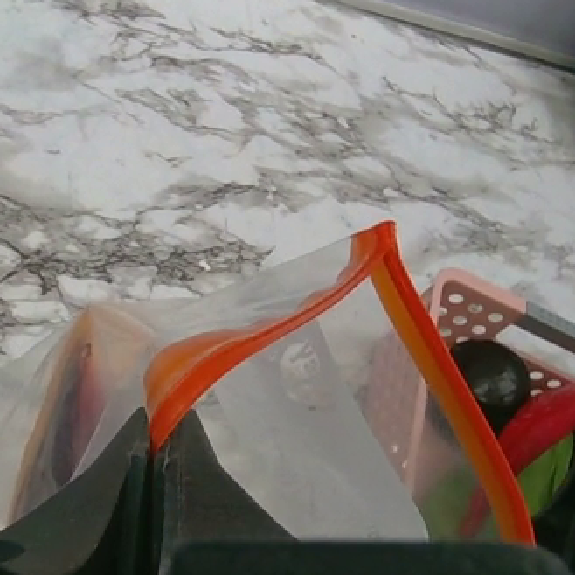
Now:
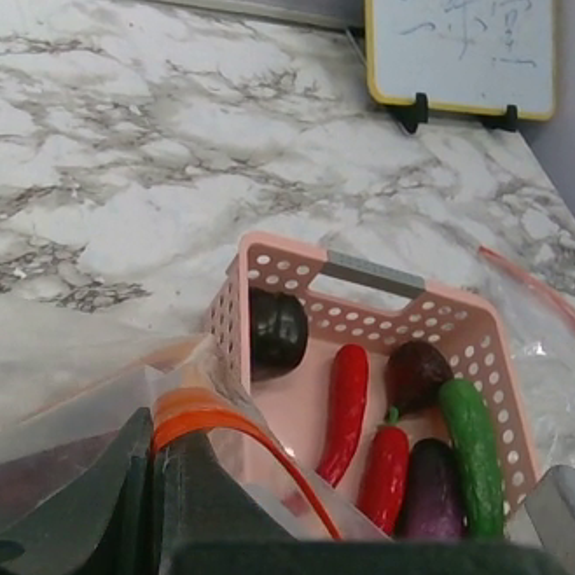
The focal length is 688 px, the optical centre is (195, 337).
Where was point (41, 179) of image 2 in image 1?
[240, 176]
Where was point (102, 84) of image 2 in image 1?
[314, 92]
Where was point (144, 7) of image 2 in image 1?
[369, 20]
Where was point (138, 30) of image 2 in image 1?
[360, 43]
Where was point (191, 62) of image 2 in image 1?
[407, 81]
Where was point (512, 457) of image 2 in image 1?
out of view
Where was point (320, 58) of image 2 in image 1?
[545, 96]
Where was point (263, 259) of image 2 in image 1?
[455, 298]
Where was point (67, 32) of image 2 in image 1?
[289, 35]
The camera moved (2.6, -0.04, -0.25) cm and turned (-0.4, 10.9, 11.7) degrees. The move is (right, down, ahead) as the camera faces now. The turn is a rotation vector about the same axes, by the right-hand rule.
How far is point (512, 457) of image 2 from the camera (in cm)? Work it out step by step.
In image 1: out of view, so can't triangulate
Depth: about 44.6 cm
